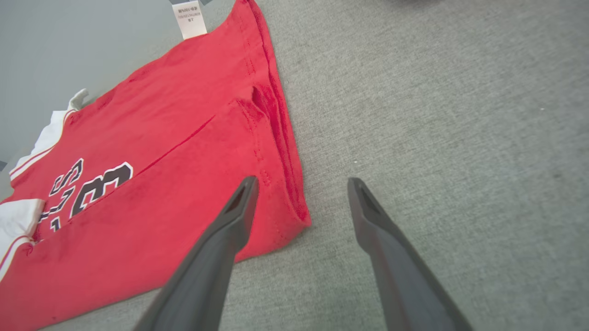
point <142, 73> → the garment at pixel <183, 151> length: 14.8 centimeters
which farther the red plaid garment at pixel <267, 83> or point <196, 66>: Not in view
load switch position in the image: Load switch not visible
